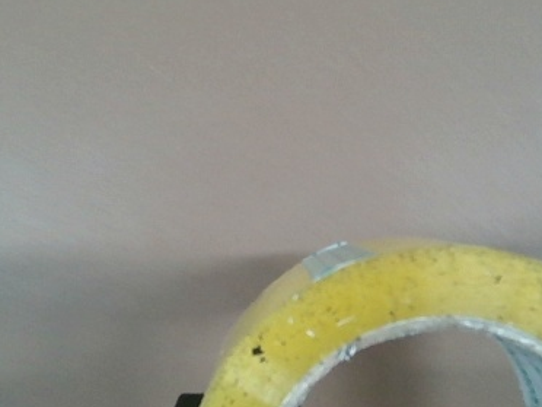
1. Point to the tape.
<443, 288>
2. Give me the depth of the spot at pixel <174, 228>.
240 millimetres
